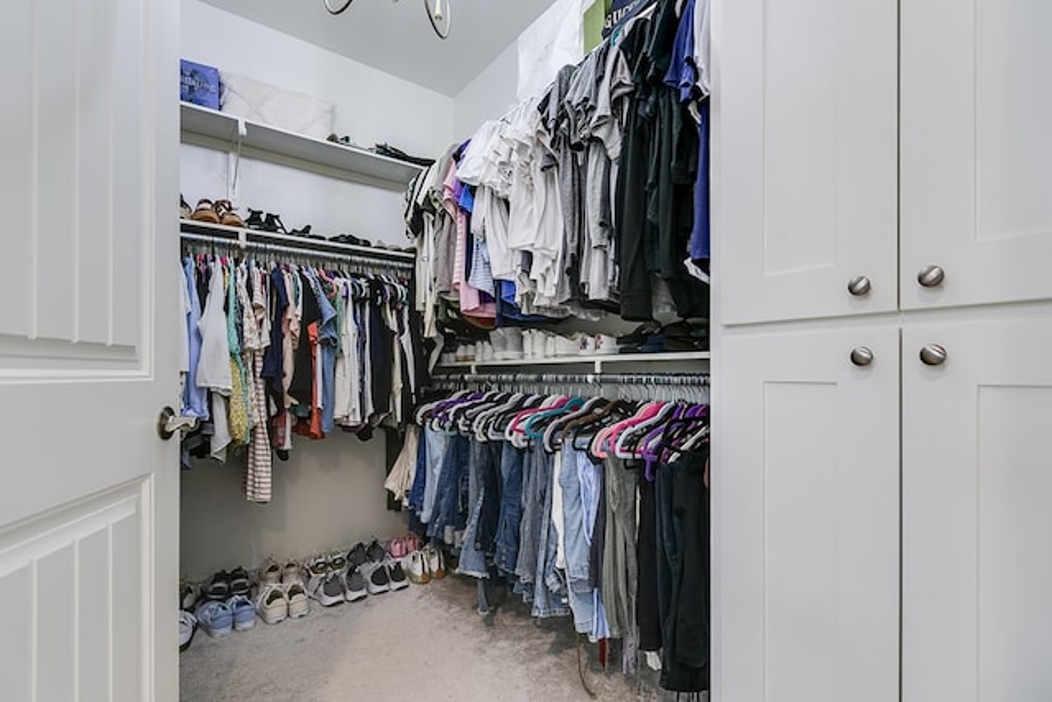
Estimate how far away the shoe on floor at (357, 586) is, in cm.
219.3
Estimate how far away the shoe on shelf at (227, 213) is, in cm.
200.4
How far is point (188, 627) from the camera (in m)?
1.85
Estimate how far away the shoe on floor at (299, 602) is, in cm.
206.1
